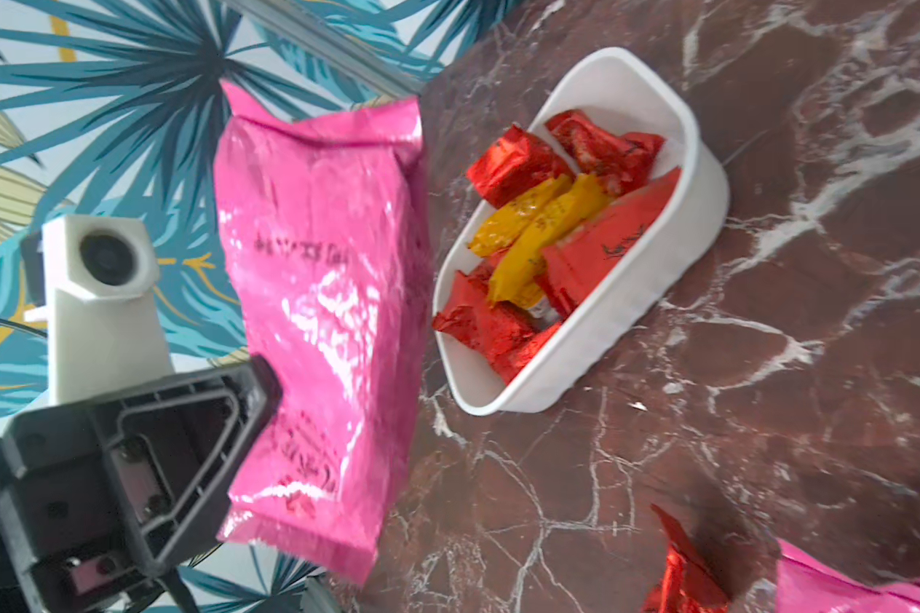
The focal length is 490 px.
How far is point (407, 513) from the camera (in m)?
0.558
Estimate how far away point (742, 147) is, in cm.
31.2
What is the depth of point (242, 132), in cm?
12.4
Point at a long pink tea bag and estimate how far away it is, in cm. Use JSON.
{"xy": [319, 184], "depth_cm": 11.9}
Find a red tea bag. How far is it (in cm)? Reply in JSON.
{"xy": [522, 159], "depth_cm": 36.7}
